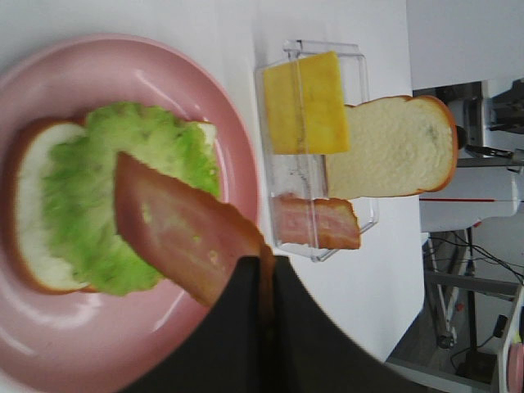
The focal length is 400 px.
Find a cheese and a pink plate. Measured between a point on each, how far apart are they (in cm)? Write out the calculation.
Cheese: at (315, 130), depth ≈ 33.5 cm
Pink plate: at (77, 341), depth ≈ 23.7 cm
Gap across the image ≈ 20.3 cm
Depth gap = 33.5 - 23.7 = 9.8 cm
Distance = √(gap across the image² + depth gap²) = √(20.3² + 9.8²) = 22.5 cm
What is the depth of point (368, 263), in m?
0.558
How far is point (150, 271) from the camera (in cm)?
25.1
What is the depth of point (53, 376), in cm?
21.7
